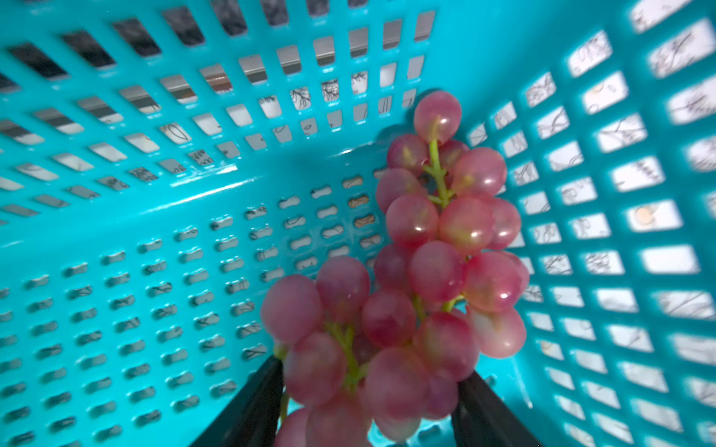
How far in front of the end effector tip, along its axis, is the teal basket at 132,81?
24 millimeters
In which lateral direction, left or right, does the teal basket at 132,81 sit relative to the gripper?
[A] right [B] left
B
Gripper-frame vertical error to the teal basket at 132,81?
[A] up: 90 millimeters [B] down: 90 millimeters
A
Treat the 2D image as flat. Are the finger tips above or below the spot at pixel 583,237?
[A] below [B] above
A
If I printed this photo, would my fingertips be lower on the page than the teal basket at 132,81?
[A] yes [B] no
A
